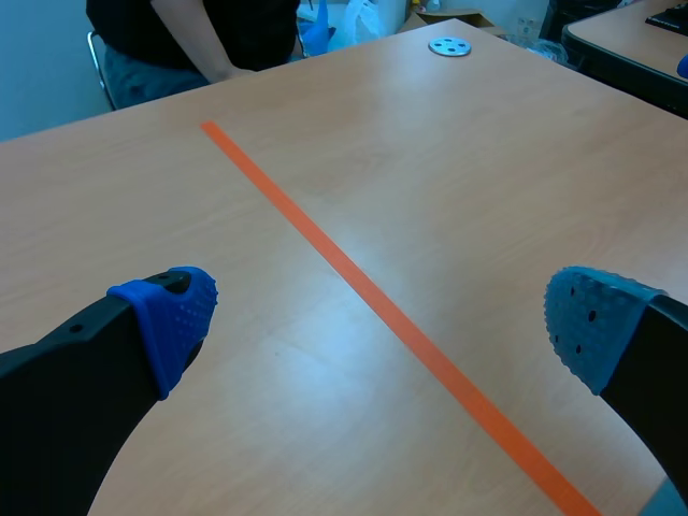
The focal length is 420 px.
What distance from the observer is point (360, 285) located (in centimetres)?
39.5

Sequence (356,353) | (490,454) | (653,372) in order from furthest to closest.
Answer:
(356,353) → (490,454) → (653,372)

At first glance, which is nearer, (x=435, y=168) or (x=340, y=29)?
(x=435, y=168)

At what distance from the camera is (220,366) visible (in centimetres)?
33.5

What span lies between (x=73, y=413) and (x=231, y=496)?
9.54 inches

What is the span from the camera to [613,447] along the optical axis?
1.005ft

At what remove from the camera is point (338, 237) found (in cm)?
43.4

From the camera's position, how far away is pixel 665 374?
0.08 m

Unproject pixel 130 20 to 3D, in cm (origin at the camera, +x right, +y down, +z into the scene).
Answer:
(-38.3, -43.5, 73.8)

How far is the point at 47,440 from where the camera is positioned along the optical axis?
0.07 meters

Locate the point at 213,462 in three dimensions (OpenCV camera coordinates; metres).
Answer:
(-0.092, 0.135, 0.288)

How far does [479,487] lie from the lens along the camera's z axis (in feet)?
0.94

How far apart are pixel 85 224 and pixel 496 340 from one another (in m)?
0.42

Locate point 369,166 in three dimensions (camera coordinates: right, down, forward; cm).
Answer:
(2.6, -12.3, 51.6)

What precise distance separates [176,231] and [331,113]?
0.29 m

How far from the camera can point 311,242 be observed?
0.43 m

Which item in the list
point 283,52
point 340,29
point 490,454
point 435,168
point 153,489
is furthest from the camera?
point 340,29

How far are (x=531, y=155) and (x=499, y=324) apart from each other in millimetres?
283

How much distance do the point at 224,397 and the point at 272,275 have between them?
0.12 m

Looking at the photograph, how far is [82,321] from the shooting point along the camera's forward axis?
0.08m

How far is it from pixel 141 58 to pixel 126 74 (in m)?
0.05

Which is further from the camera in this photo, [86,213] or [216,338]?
[86,213]

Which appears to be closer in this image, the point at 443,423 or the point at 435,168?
the point at 443,423
